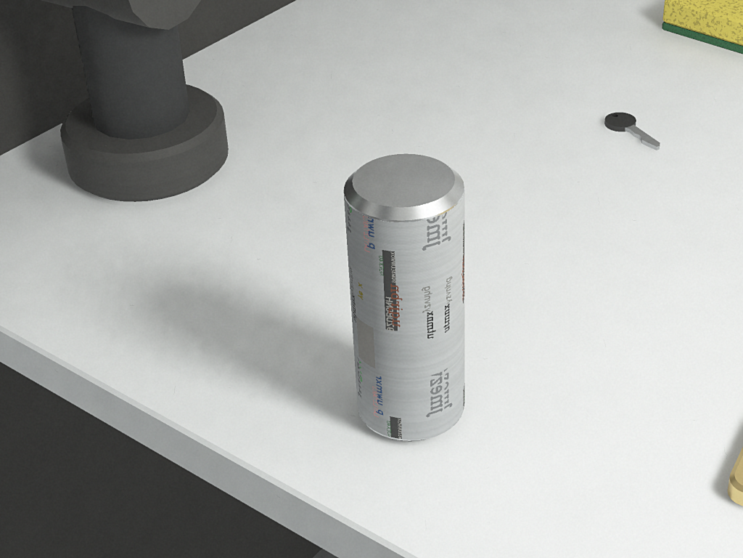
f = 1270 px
* **the can at pixel (407, 294) distance to camera:** 55.7 cm
* **the point at (109, 133) to the can at pixel (407, 294) dist:** 31.9 cm
* **the key at pixel (630, 126)–the point at (14, 461) distance:** 52.2 cm
* **depth to the key at pixel (630, 126):** 84.8 cm
